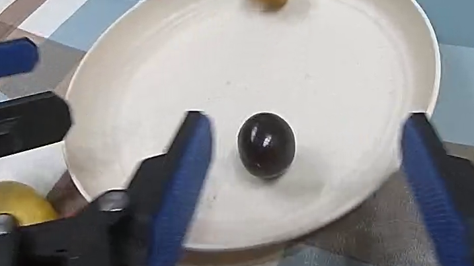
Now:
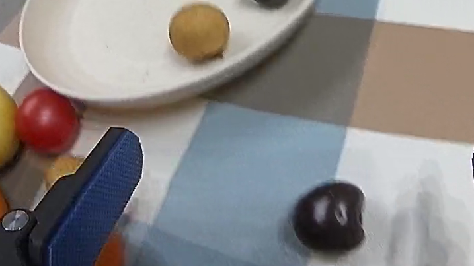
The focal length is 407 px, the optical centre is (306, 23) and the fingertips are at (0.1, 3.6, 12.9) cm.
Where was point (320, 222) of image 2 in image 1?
out of view
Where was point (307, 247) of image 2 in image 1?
out of view
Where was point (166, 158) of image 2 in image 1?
out of view
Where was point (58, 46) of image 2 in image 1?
[106, 138]
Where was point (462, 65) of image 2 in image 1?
out of view
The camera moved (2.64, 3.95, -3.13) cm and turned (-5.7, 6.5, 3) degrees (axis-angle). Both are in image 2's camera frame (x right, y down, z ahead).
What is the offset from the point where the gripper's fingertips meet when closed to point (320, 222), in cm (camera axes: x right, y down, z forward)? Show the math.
Match in image 1: out of view, so can't triangulate
Depth ≈ 12.8 cm
Right of the camera ≈ 0.5 cm
Down from the camera ≈ 6.8 cm
Offset = (right, down, depth) − fingertips = (0.5, 6.8, 12.8) − (0.1, 3.6, 12.9) = (0.4, 3.2, -0.1) cm
Between the fingers? no
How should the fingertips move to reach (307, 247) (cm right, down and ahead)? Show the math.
Match in image 1: out of view, so can't triangulate
Depth ≈ 13.2 cm
Right of the camera ≈ 0.0 cm
Down from the camera ≈ 8.1 cm
Offset = (right, down, depth) − fingertips = (0.0, 8.1, 13.2) − (0.1, 3.6, 12.9) = (-0.1, 4.5, 0.3) cm
Between the fingers? no
